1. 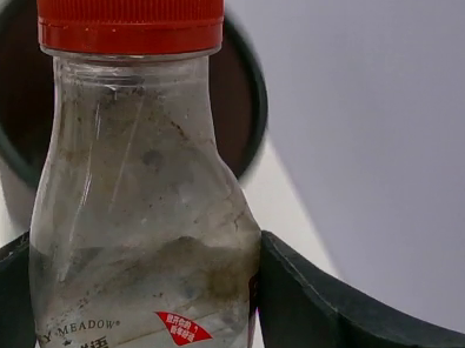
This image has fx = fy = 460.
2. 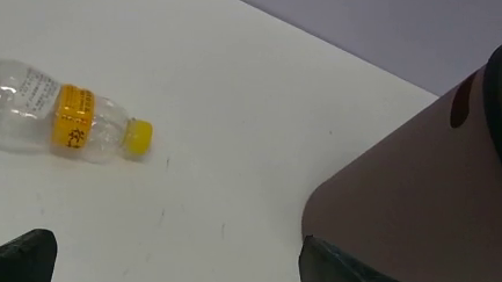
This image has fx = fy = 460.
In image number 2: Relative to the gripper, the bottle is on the left.
